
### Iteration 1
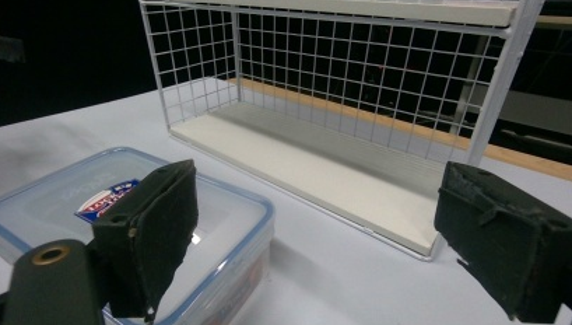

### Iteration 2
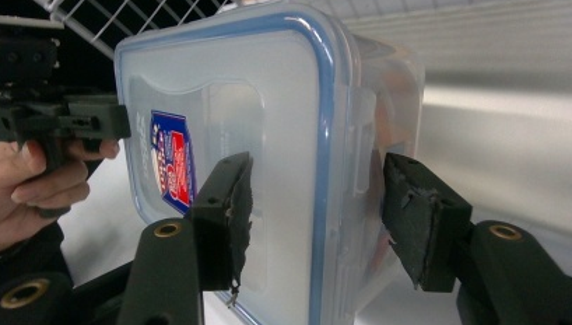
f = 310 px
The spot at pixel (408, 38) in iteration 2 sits 25cm from the camera.
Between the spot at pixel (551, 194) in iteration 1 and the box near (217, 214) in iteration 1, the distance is 39cm.
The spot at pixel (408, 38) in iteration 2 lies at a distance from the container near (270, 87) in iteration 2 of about 21cm.
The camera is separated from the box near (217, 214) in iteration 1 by 22cm.
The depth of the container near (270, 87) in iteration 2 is 9cm.
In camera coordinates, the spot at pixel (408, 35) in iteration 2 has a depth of 25cm.
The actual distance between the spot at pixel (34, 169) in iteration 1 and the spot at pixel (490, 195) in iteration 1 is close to 48cm.
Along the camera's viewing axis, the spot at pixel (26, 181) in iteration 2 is 25cm out.
